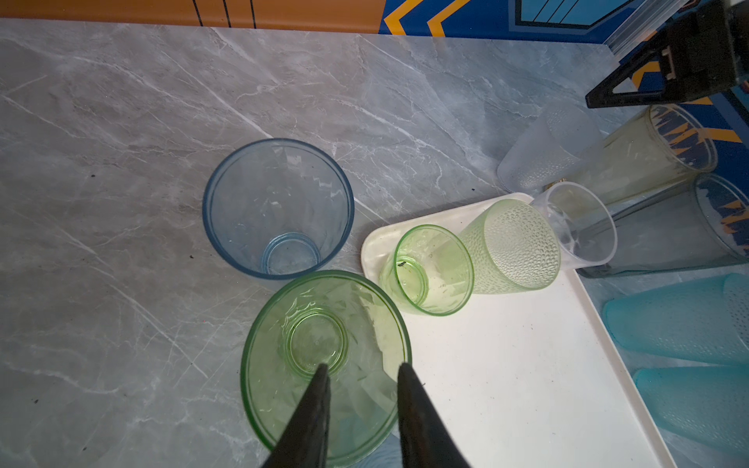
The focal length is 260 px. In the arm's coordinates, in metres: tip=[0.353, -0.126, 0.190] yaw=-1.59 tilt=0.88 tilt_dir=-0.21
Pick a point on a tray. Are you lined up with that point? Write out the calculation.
Tray: pixel (506, 365)
Where the gripper would land if it went straight down: (322, 360)
Gap right in the image ≈ 0.202 m
Gap up in the image ≈ -0.008 m
Image right, in the arm's axes = (cos(yaw), sin(yaw)) = (cos(-1.59), sin(-1.59)) = (-0.019, -1.000)
Image up, in the arm's axes = (-sin(yaw), cos(yaw)) = (1.000, -0.019)
Move = gap right · image right + gap up · image up = 0.202 · (-0.019, -1.000) + (-0.008) · (1.000, -0.019) = (-0.012, -0.202) m
New position = tip + move = (0.353, -0.126) + (-0.012, -0.202) = (0.341, -0.328) m
Distance to move = √((-0.012)² + (-0.202)²) = 0.202 m
Lined up (within 0.02 m)? 0.202 ≥ 0.02, so no
